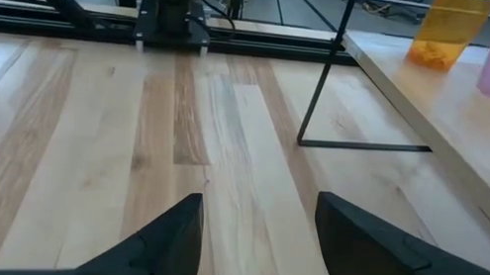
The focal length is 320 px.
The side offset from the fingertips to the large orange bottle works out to 161 millimeters right.
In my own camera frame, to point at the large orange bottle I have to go up.
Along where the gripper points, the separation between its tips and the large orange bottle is 175 millimeters.
